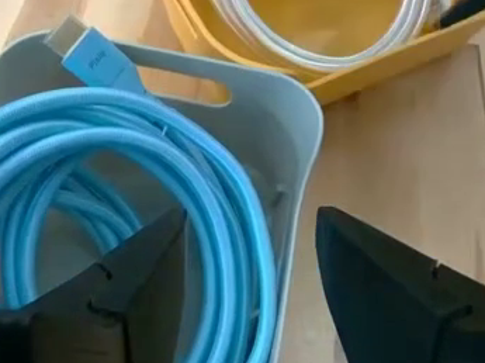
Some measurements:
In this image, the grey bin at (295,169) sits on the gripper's right.
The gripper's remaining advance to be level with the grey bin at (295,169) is 3 in.
